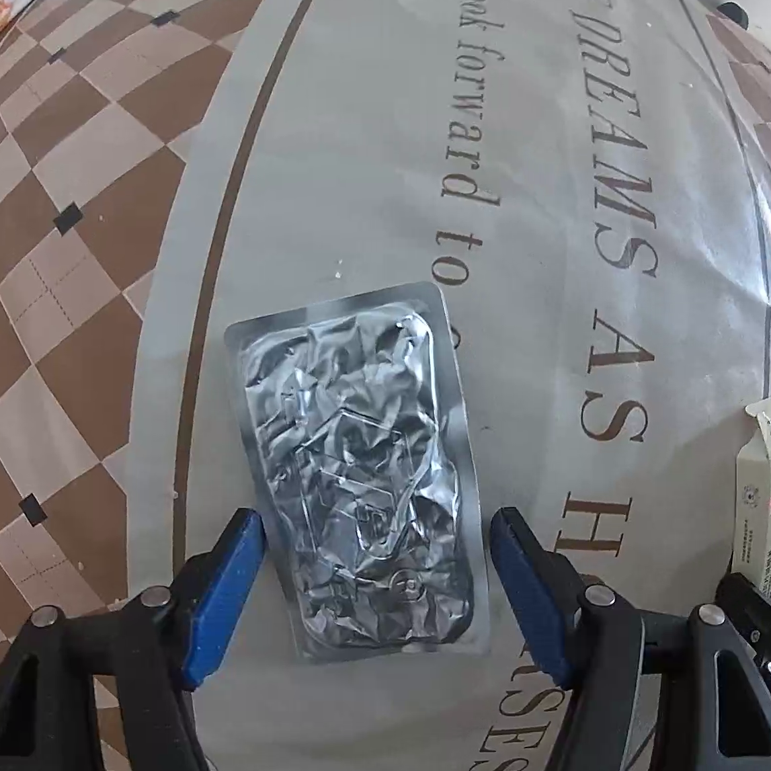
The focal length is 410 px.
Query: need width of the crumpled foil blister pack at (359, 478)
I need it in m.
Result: roughly 0.056 m
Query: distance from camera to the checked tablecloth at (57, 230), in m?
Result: Depth: 0.105 m.
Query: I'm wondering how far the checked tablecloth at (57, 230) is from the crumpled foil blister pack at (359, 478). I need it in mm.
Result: Close to 136 mm.
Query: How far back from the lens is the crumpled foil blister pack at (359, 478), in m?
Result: 0.101 m.
